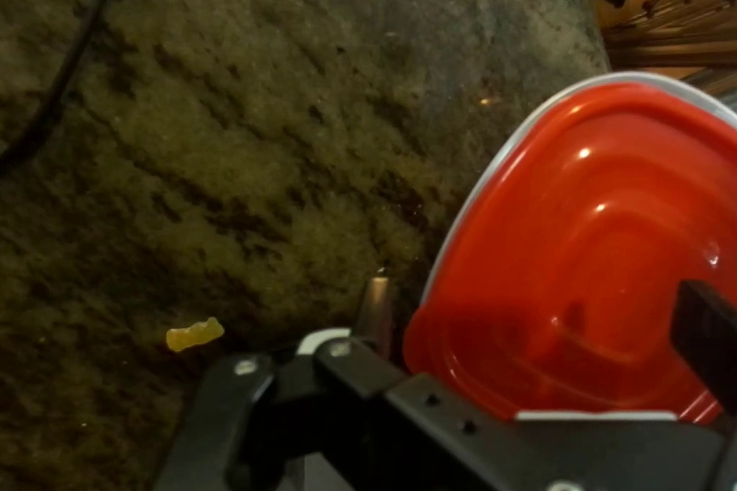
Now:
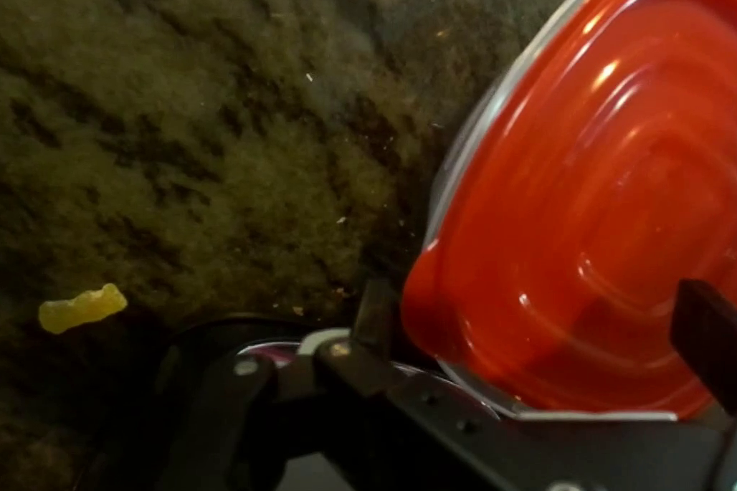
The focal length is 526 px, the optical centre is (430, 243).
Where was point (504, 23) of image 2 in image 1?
[512, 109]
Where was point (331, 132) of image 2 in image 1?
[371, 202]
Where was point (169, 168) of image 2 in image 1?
[253, 234]
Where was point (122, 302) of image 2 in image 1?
[221, 331]
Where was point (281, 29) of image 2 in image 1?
[331, 129]
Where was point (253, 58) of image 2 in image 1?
[311, 152]
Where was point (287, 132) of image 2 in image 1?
[338, 204]
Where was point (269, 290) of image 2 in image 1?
[326, 323]
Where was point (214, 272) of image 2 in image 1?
[285, 309]
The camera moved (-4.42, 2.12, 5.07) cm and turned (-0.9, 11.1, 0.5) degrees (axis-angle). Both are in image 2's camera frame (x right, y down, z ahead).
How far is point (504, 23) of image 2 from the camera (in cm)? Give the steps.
Match in image 1: (512, 109)
Lens distortion: small
Corrected for the turn = (512, 109) rotated by (0.9, -11.1, -0.5) degrees = (408, 101)
Shift in x = 408 - 504 = -96 px
Pixels from centre = 408 - 430 = -22 px
Depth = (focal length * move right - pixels from centre * move ahead) / shift = (526 * (-4.42) - (-22) * 5.07) / (-96) = (-2324.92 - (-111.54)) / (-96) = -2213.38 / (-96) = 23.1 cm
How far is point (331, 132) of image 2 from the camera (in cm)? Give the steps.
Match in image 1: (371, 202)
Lens distortion: small
Corrected for the turn = (371, 202) rotated by (0.9, -11.1, -0.5) degrees = (264, 193)
Shift in x = 264 - 331 = -67 px
Pixels from centre = 264 - 430 = -166 px
Depth = (focal length * move right - pixels from centre * move ahead) / shift = (526 * (-4.42) - (-166) * 5.07) / (-67) = (-2324.92 - (-841.62)) / (-67) = -1483.3 / (-67) = 22.1 cm
